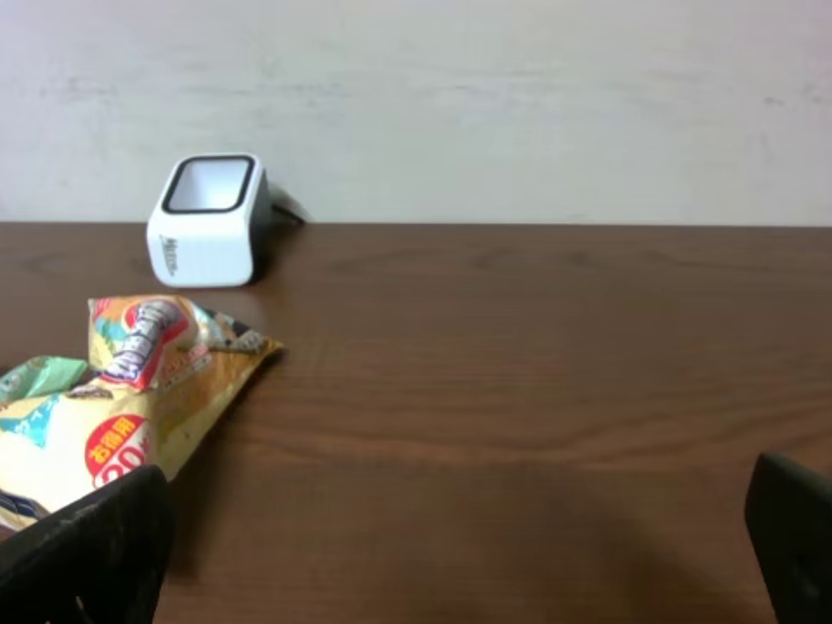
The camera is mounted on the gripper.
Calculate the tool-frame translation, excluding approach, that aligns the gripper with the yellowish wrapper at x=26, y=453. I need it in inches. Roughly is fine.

The gripper should go 7 inches to the left and 3 inches down.

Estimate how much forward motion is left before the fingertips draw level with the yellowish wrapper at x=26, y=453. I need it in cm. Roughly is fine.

11 centimeters from the fingertips.

